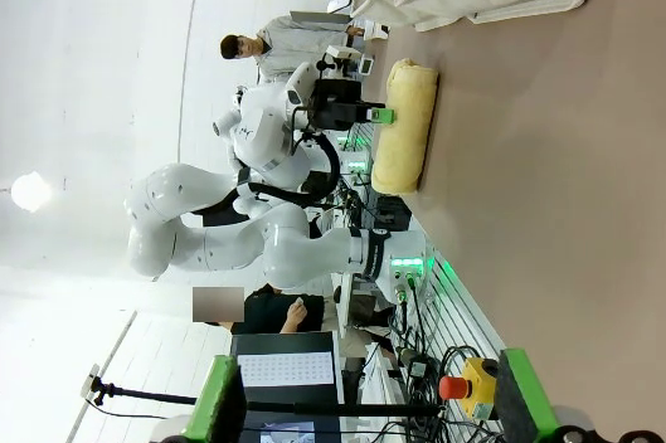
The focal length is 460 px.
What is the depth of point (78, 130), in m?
3.94
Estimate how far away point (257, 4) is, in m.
4.25
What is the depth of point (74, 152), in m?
3.98
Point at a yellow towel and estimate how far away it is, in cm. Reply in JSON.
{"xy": [407, 126], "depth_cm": 70.0}
